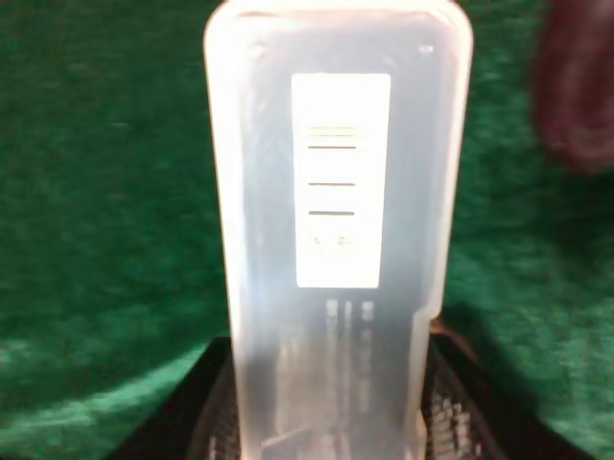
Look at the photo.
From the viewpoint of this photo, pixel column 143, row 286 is 29.6 cm away.
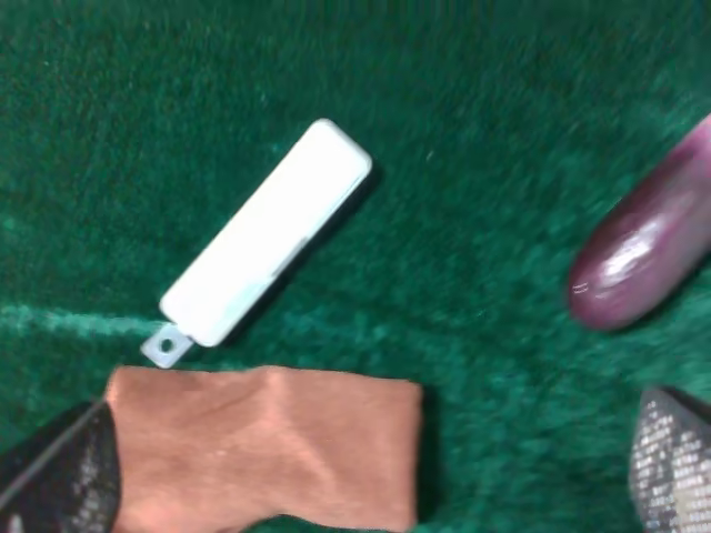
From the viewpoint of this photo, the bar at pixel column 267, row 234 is 33.2 cm away.
